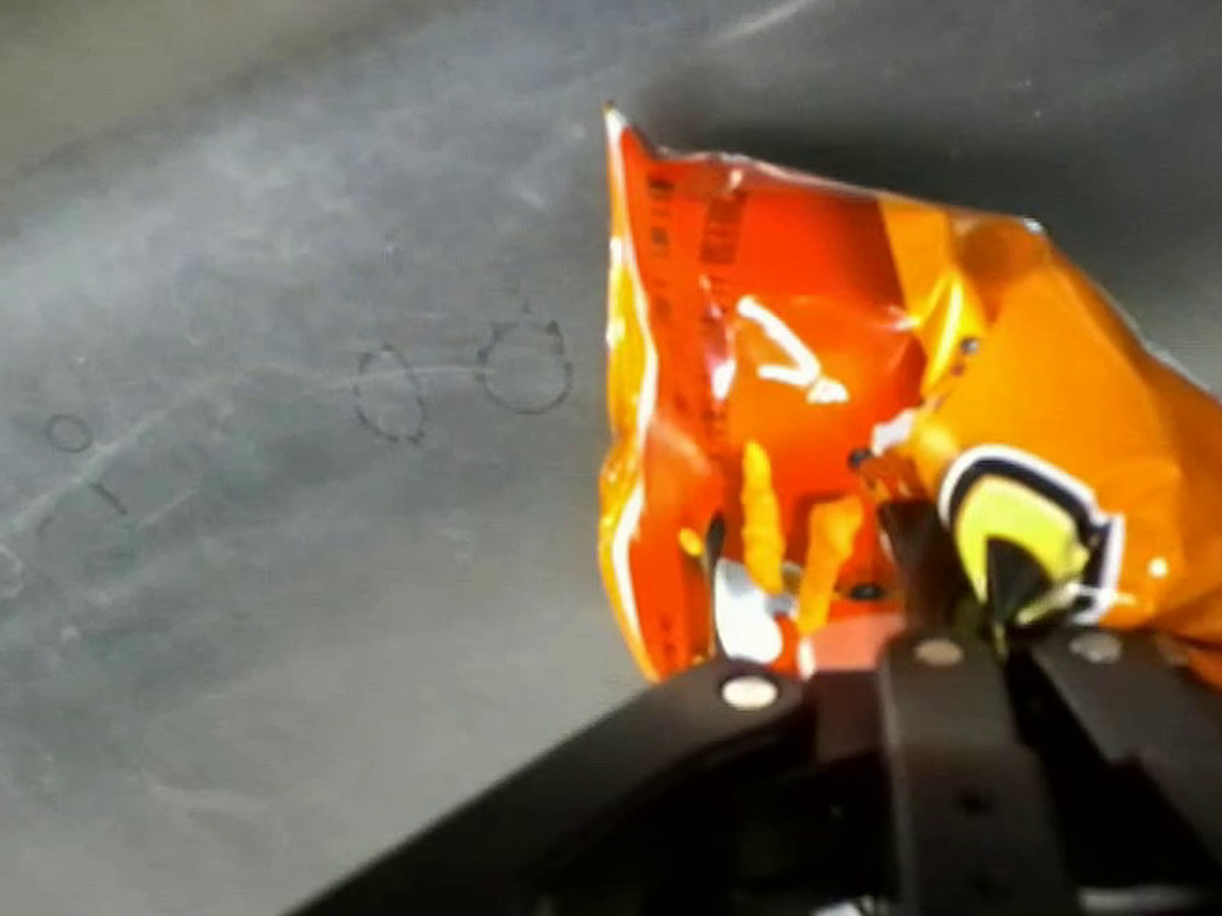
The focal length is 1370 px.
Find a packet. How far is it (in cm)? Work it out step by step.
Pixel: (777, 291)
Edges: (606, 396), (1218, 402)
Size in the image = sqrt((1218 - 606)^2 + (402 - 396)^2) = 612 px
Real size ≈ 6.9 cm
Depth = focal length * real size / size in the image = 1370 * 6.9 / 612 = 15.4 cm
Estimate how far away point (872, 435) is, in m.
0.151
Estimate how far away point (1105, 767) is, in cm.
11.0
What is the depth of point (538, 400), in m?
0.222
